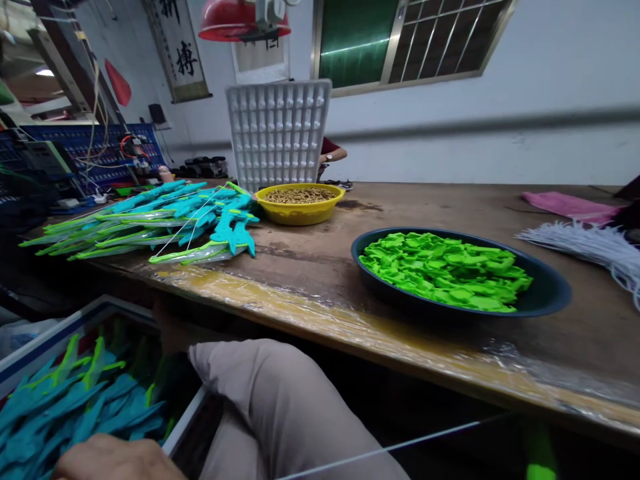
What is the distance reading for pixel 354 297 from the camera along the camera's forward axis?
0.458 meters

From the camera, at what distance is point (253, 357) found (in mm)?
342

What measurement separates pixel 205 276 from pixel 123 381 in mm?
651

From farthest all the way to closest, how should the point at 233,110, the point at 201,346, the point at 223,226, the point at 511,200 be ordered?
the point at 511,200 > the point at 233,110 > the point at 223,226 > the point at 201,346

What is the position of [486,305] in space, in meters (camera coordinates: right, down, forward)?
(0.253, 0.140, 0.433)

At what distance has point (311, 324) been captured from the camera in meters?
0.378

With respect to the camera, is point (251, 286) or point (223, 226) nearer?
point (251, 286)

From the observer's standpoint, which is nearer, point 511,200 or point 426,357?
point 426,357

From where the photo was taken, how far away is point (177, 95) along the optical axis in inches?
70.86

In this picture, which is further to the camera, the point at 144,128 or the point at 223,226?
the point at 144,128

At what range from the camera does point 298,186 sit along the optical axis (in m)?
0.900

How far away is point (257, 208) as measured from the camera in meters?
0.747

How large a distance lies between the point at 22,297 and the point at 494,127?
3.563 metres

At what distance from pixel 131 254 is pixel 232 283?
1.239 ft

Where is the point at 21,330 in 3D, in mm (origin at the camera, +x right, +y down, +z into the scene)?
(-1312, 551, 578)

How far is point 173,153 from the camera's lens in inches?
93.27

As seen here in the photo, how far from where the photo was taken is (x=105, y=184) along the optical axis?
3.503 ft

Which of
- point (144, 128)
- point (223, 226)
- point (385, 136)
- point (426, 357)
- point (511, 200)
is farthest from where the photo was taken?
point (385, 136)

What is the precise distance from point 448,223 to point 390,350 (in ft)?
2.065

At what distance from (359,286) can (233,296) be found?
0.888ft

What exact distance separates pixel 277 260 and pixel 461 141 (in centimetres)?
233.8

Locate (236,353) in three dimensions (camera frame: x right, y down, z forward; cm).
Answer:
(-15.5, 28.6, 36.5)

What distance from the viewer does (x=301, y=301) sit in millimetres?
425
